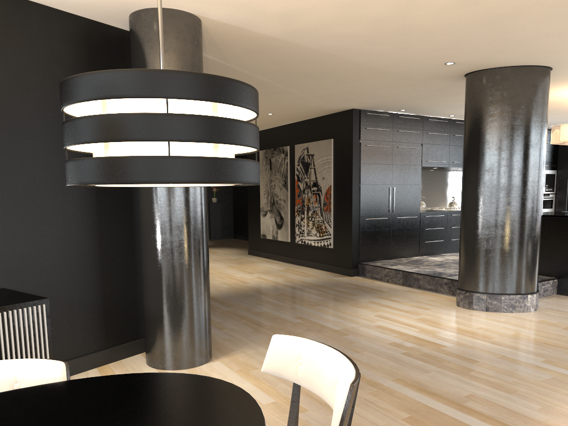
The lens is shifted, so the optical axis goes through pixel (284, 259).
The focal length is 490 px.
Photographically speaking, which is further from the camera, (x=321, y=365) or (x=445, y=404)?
(x=445, y=404)

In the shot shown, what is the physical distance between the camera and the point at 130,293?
13.9 feet

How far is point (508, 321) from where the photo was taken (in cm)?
526

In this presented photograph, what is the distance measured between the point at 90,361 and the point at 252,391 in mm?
1414

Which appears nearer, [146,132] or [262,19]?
[146,132]

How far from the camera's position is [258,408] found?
143 cm

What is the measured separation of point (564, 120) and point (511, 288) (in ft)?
18.5

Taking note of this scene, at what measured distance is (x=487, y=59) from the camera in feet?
16.5

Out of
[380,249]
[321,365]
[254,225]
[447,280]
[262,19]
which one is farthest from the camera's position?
[254,225]

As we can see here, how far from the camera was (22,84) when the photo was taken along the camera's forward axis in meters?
3.39

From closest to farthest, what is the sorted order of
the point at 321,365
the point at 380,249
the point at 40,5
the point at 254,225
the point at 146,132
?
the point at 146,132
the point at 321,365
the point at 40,5
the point at 380,249
the point at 254,225

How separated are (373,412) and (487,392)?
90cm

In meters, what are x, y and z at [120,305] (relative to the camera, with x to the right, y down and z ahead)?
(-1.39, 0.39, 4.16)

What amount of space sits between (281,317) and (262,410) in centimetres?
240

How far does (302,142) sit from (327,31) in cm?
506

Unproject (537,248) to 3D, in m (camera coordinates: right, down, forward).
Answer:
(2.92, -0.13, 5.63)

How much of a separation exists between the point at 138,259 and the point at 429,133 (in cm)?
631

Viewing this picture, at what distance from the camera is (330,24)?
3.93 metres

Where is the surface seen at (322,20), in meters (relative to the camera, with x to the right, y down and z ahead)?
(0.30, -1.88, 3.86)

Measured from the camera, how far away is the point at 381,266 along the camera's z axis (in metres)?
7.82

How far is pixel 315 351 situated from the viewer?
191 cm

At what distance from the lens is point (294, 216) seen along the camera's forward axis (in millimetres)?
9585

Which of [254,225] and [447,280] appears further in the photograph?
[254,225]
